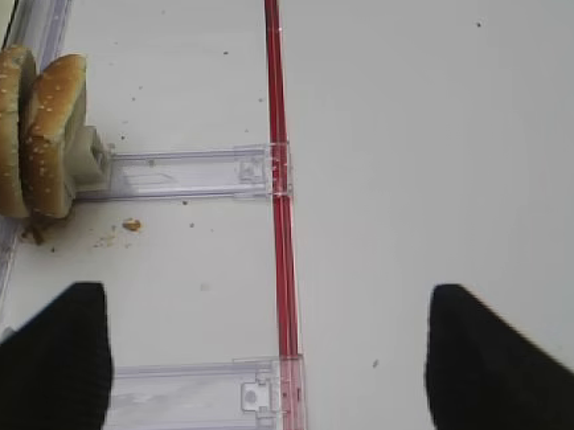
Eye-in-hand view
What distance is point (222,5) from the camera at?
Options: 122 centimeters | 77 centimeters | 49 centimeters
49 centimeters
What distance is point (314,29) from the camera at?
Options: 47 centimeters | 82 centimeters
47 centimeters
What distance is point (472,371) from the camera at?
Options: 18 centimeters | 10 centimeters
10 centimeters
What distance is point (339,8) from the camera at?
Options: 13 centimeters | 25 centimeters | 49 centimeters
49 centimeters
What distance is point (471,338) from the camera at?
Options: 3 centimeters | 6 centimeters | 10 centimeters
10 centimeters
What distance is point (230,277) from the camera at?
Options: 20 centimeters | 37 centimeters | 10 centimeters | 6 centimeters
37 centimeters
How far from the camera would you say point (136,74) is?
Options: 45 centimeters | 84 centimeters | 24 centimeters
45 centimeters
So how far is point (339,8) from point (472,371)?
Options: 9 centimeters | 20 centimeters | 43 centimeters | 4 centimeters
43 centimeters
